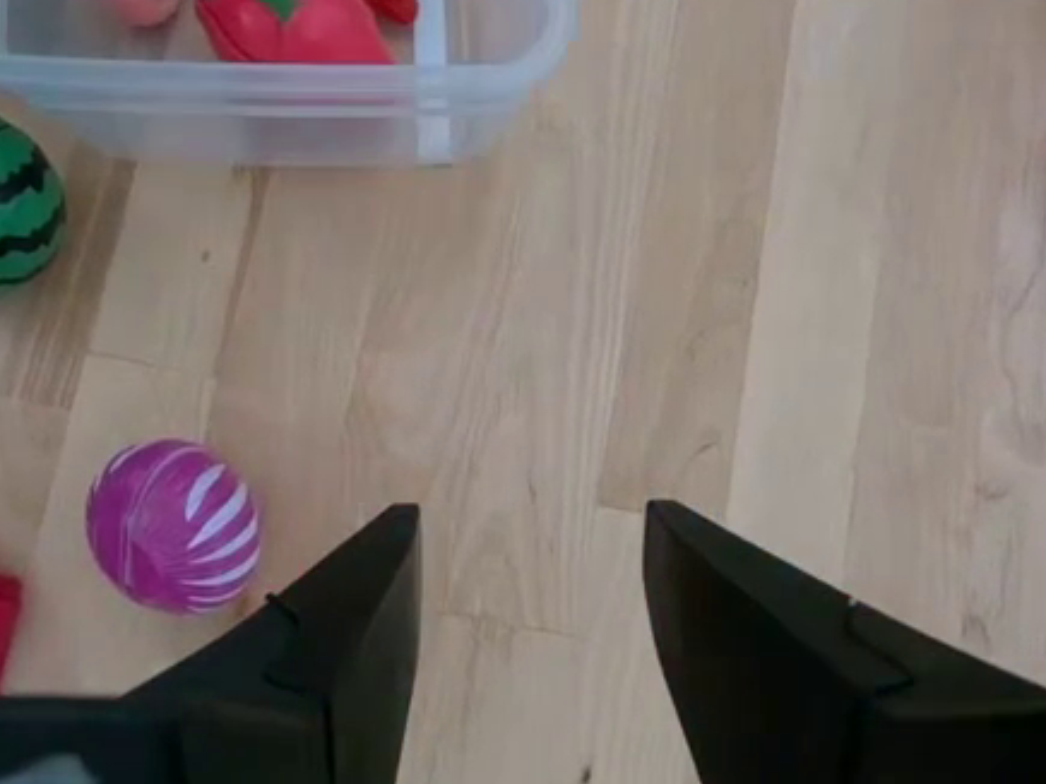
The purple striped toy ball should sit in the middle of the final image. Adding canvas is not allowed, only trimming: which side, right or left? right
After the small strawberry at [395, 3] and the purple striped toy ball trade places, the small strawberry at [395, 3] ends up on which side of where it started in the image, left or right? left
